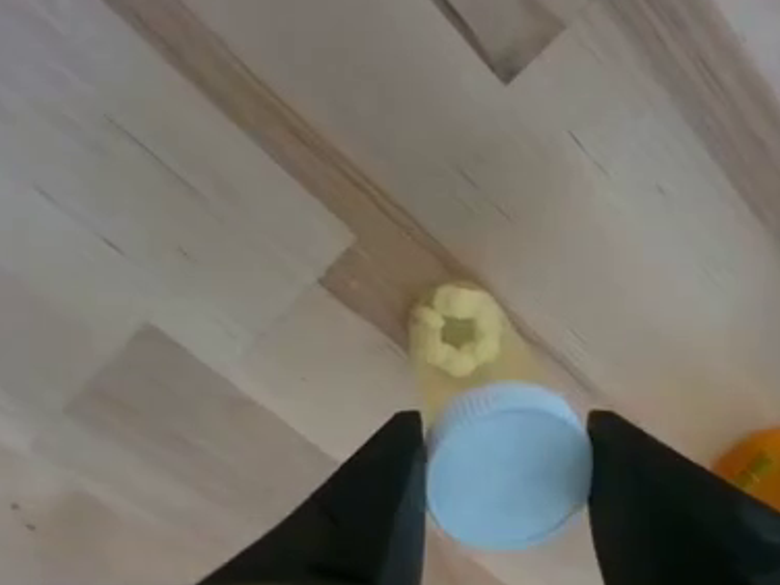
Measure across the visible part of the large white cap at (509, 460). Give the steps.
Real size ≈ 2.5 cm
Edges: (509, 382), (509, 548)
Apparent size = 548 − 382 = 166 px
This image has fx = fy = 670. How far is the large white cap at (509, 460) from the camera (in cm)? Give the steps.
Depth = focal length × real size / apparent size = 670 × 2.5 / 166 = 10.1 cm
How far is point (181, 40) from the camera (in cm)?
12.4
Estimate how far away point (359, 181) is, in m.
0.139
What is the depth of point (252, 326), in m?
0.146
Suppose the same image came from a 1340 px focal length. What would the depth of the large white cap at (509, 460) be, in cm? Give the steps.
Depth = focal length × real size / apparent size = 1340 × 2.5 / 166 = 20.2 cm
